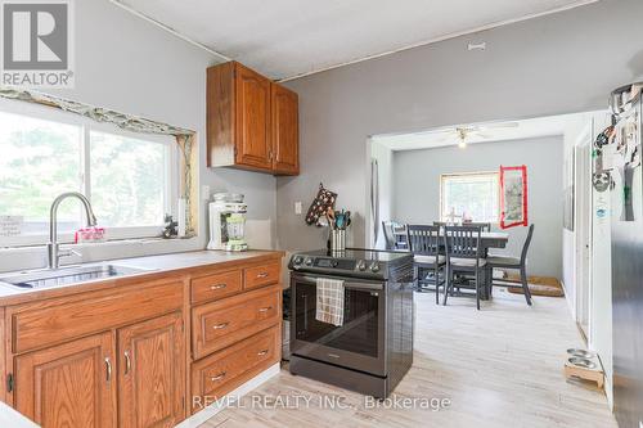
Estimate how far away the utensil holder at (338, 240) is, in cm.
275.0
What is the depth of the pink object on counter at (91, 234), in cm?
198.6
